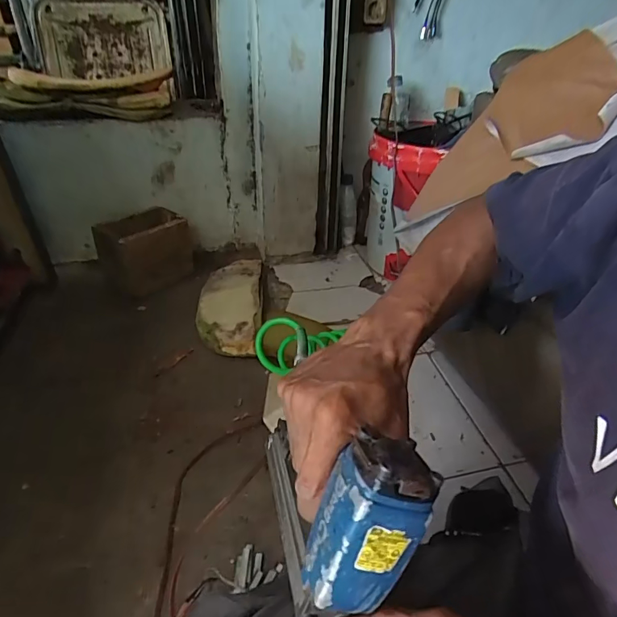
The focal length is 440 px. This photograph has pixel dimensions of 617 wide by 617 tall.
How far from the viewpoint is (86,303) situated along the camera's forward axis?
1.109 metres

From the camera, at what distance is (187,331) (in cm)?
123.8

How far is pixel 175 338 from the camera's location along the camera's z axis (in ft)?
3.993

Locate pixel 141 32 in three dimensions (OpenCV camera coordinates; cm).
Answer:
(-41.7, -68.7, 109.7)

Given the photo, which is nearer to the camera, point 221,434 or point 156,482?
point 156,482

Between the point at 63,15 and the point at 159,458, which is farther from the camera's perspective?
the point at 63,15

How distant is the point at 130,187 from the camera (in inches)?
45.33

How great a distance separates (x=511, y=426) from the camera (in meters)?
0.616

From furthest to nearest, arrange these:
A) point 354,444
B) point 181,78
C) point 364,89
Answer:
point 364,89 > point 181,78 > point 354,444

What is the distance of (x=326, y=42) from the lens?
124.6cm

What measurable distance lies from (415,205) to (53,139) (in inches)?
32.80

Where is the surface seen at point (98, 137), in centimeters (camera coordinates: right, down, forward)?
(-49.3, -40.1, 103.2)

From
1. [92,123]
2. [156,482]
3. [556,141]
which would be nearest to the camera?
[556,141]

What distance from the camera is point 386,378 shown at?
312 mm

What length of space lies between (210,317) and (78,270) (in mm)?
437

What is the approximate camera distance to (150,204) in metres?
1.190

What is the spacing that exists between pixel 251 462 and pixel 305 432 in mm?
513

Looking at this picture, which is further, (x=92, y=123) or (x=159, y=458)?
(x=92, y=123)

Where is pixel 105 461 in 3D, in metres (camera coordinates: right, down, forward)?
(-0.348, 0.263, 0.757)

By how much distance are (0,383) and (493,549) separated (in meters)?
0.925

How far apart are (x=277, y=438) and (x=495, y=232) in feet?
0.893

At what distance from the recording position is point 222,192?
1233mm

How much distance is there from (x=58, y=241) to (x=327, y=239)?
73.7 centimetres
